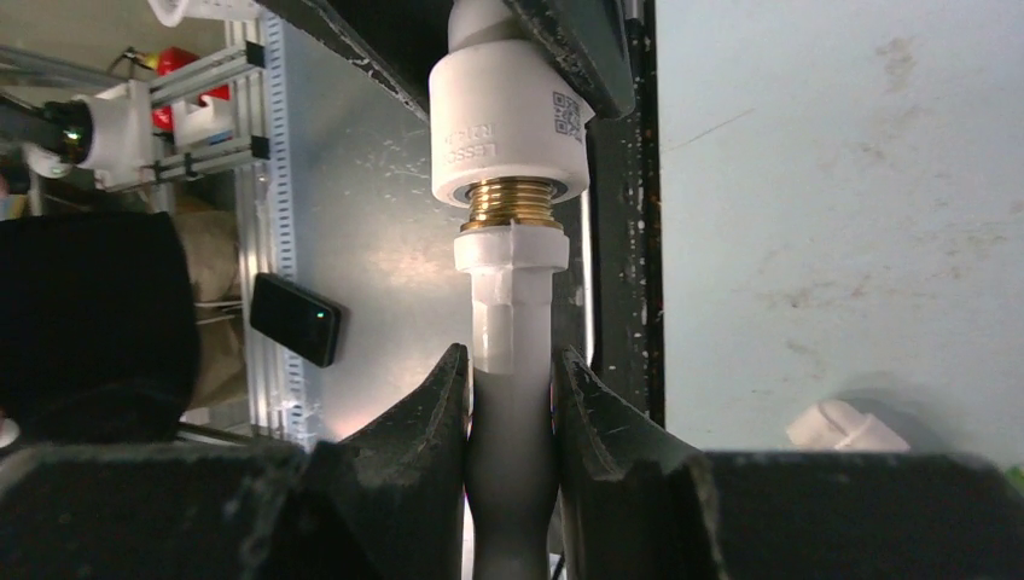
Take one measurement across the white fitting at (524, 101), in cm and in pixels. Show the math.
True size ≈ 3.5 cm
Edge pixels: (431, 104), (583, 100)
Apparent size = √((583 - 431)² + (104 - 100)²) = 152 px
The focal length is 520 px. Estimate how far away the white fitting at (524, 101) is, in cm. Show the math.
Distance = focal length · true size / apparent size = 520 · 3.5 / 152 = 12.0 cm
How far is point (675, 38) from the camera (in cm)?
42.7
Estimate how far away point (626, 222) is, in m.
0.457
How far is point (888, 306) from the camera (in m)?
0.365
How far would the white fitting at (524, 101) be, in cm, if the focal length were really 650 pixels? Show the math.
Distance = focal length · true size / apparent size = 650 · 3.5 / 152 = 15.0 cm
